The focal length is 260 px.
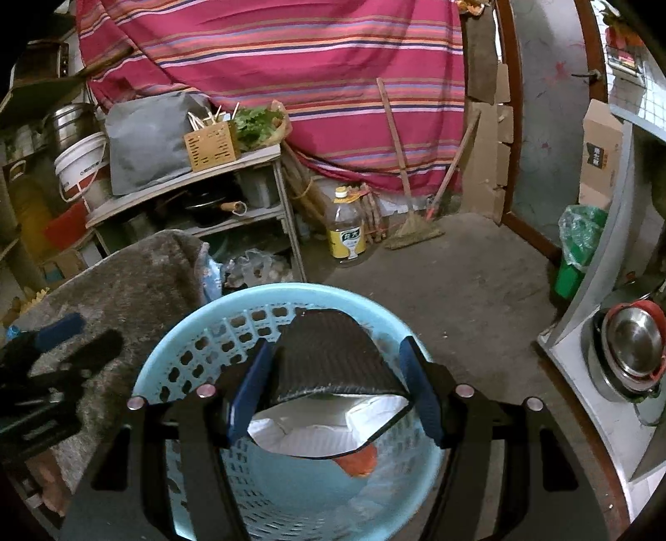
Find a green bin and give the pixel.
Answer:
[576, 254]

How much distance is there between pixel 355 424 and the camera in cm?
9.2

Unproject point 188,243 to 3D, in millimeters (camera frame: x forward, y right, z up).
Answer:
(457, -294, 61)

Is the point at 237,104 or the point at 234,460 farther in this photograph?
the point at 237,104

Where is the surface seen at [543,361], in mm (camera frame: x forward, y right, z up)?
(601, 696, -290)

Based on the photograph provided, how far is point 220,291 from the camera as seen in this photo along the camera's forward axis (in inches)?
18.32

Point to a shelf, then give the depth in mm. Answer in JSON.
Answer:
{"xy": [187, 192], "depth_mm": 777}

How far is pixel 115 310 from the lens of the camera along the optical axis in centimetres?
26.1

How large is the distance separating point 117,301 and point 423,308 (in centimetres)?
88.2

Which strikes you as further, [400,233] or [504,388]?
[400,233]

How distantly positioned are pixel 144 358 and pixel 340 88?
116.4 cm

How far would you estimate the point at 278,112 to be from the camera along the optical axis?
0.786 metres

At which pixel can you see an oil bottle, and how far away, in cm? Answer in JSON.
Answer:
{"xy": [345, 229], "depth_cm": 101.6}

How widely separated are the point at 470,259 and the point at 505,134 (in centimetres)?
73.5

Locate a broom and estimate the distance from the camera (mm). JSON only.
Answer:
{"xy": [411, 229], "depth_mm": 1193}

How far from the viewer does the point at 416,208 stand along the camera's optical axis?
1.272 meters

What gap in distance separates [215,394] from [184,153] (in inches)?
33.51

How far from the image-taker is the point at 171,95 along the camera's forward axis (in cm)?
54.4

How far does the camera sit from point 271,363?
0.105 m

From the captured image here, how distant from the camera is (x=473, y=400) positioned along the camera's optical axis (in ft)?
0.208

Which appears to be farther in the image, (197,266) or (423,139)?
(423,139)
